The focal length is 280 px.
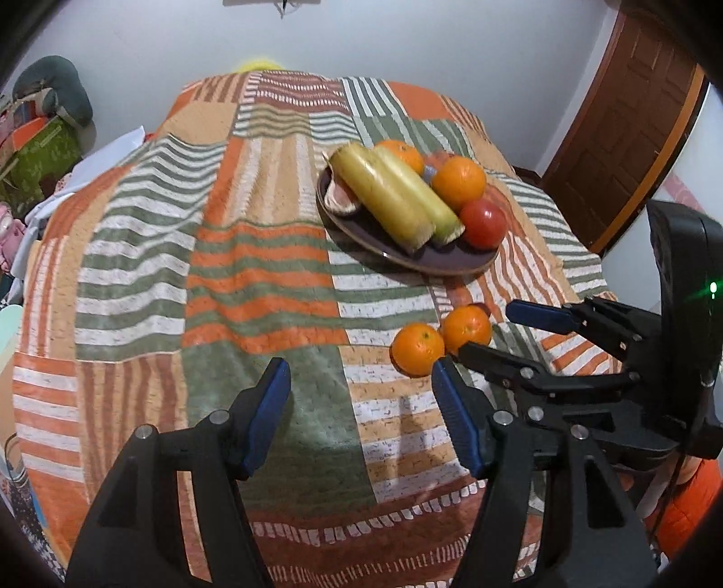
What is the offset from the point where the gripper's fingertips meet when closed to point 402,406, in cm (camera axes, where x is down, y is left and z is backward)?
(3.4, -2.4, -2.6)

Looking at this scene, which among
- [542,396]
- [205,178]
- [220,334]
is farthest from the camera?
[205,178]

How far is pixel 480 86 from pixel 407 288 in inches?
64.41

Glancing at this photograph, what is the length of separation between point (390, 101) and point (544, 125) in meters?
1.831

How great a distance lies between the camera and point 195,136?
11.15 inches

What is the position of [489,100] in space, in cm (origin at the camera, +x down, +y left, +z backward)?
(-114.9, -75.7, -124.9)

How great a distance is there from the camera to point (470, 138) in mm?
449

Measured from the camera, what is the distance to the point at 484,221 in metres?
0.228

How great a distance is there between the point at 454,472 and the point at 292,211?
0.769ft

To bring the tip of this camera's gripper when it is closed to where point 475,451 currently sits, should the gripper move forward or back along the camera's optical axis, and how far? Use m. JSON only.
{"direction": "back", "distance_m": 0.070}

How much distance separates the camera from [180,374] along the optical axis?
0.439ft

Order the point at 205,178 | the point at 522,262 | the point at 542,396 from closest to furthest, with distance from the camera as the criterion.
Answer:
the point at 542,396, the point at 205,178, the point at 522,262

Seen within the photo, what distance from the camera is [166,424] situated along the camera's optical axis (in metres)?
0.117

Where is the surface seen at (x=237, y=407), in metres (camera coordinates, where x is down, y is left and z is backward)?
(0.038, 0.041, -0.079)

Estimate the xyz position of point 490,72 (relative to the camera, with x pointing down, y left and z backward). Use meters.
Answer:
(-1.245, -0.723, -1.080)

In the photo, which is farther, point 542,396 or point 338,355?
point 338,355

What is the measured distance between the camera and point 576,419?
8.0 centimetres

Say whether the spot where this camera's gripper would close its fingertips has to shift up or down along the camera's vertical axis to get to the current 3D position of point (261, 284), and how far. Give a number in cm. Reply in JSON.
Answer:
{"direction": "up", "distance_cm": 4.0}

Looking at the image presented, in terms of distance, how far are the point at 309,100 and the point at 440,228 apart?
0.377 meters

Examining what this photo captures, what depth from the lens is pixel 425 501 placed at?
119 mm

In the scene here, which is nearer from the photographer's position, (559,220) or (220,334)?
(220,334)

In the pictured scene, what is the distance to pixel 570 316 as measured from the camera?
148 millimetres

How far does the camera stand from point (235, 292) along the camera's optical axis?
7.01 inches

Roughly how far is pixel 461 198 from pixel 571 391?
210 millimetres

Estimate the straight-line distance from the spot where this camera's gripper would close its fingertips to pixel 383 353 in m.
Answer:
0.049

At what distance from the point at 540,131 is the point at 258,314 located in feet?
7.424

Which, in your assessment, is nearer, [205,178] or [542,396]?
[542,396]
